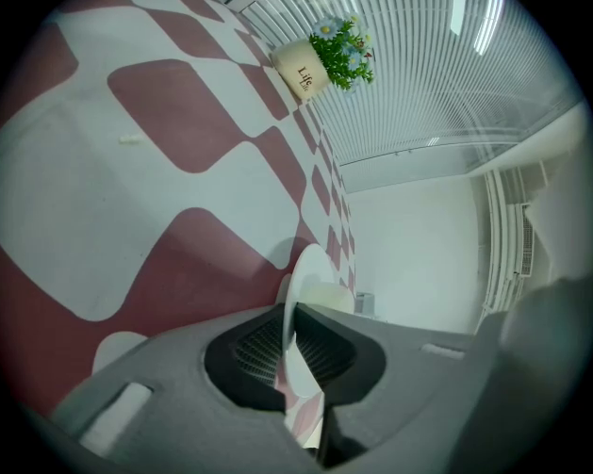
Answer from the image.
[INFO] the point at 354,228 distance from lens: 89.7 inches
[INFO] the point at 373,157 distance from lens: 36.5 inches
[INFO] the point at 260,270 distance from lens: 3.8 inches
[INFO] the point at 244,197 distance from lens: 3.6 inches
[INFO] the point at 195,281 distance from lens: 2.3 inches
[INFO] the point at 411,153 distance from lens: 32.2 inches
